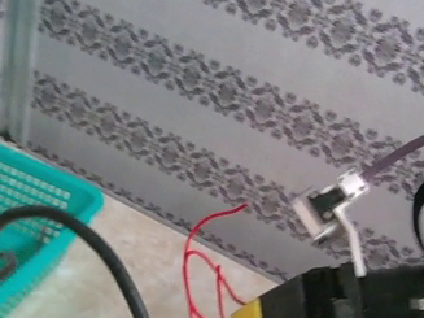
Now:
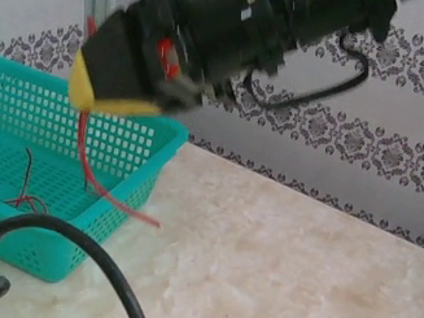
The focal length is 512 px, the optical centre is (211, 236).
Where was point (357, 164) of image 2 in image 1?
[272, 224]
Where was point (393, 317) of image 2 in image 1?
out of view
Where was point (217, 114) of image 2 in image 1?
[138, 166]
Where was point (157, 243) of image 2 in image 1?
[69, 311]
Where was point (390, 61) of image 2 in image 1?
[305, 133]
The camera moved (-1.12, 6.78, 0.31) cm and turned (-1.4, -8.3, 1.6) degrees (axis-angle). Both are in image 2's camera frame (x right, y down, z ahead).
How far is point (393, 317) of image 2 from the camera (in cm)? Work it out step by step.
Match in image 1: out of view, so can't triangulate
Depth ≈ 57.8 cm
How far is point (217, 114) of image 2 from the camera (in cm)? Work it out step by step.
Match in image 1: (138, 166)
Lens distortion: small
Corrected for the turn = (138, 166) rotated by (1.4, 8.3, -1.6) degrees = (210, 155)
Shift in y = 155 - 114 = 41 px
Pixels from centre = 155 - 236 = -81 px
Depth = (focal length * move down - pixels from centre * move ahead) / shift = (512 * 6.78 - (-81) * 0.31) / 41 = (3471.36 - (-25.11)) / 41 = 3496.47 / 41 = 85.3 cm
